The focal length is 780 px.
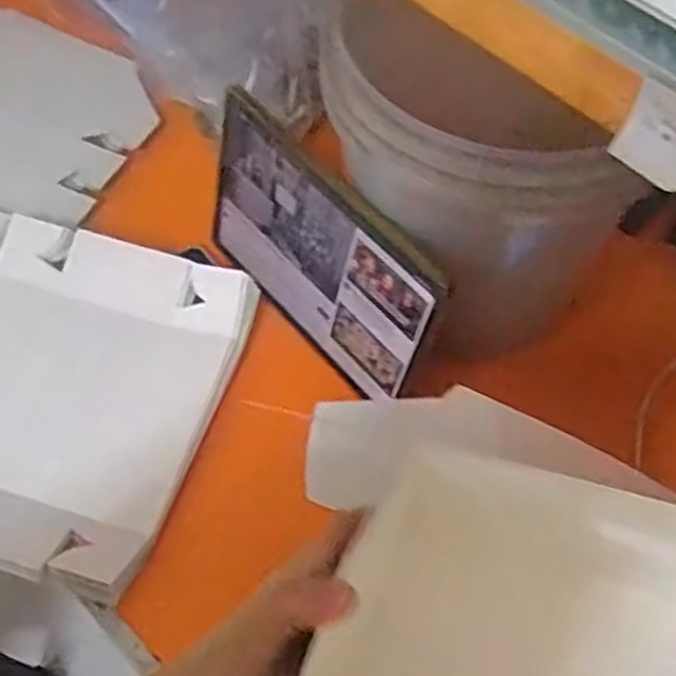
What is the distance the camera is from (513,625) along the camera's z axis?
37.5 cm

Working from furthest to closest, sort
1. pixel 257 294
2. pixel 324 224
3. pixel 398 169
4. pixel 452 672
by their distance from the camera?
pixel 257 294 > pixel 324 224 > pixel 398 169 > pixel 452 672

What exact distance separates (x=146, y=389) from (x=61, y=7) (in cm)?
59.1

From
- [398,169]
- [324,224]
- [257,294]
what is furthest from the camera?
[257,294]

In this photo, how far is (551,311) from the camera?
0.661 m

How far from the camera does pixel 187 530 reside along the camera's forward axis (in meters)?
0.587

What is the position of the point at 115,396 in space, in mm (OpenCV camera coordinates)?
(-187, 50, 660)

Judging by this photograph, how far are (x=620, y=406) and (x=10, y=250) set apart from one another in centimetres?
54.1

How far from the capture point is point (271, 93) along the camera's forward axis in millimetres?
707

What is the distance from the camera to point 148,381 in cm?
66.3

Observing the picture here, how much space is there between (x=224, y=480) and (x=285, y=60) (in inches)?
15.17

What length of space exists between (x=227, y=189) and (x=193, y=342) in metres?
0.137

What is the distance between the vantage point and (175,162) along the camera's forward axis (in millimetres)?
782

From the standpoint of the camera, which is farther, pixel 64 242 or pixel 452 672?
pixel 64 242

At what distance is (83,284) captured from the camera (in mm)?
689

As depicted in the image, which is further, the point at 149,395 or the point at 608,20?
the point at 149,395

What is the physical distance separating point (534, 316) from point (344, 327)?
16.3 cm

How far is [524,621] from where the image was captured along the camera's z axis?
374mm

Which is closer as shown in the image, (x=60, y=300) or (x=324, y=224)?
(x=324, y=224)

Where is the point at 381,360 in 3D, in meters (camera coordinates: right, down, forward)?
(0.035, 0.018, 0.612)

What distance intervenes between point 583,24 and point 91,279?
0.462m

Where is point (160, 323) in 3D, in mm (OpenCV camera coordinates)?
(-152, -12, 673)

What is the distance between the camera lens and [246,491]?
60.5cm
